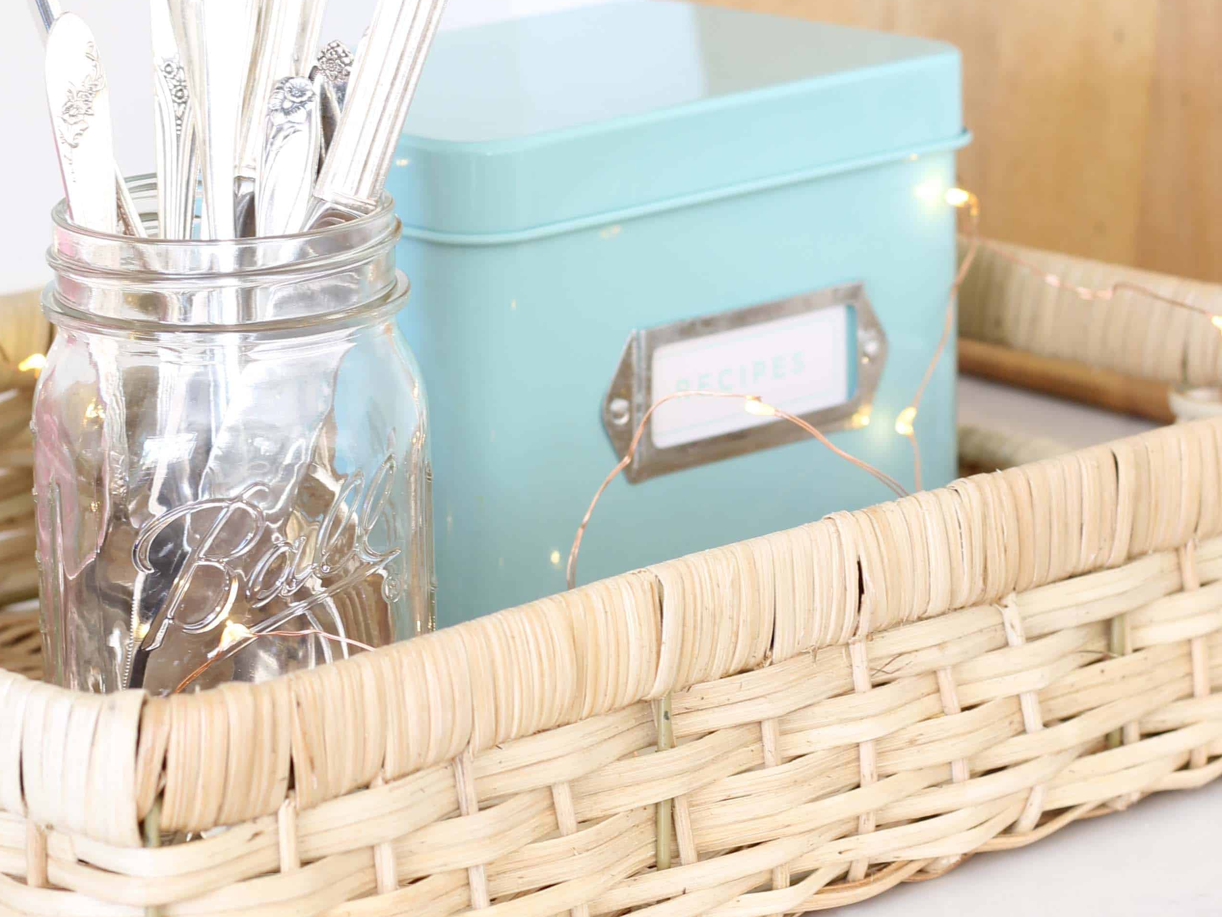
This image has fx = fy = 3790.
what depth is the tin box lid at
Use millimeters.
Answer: 846
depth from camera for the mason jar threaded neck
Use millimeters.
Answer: 737
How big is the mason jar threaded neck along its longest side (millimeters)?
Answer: 68
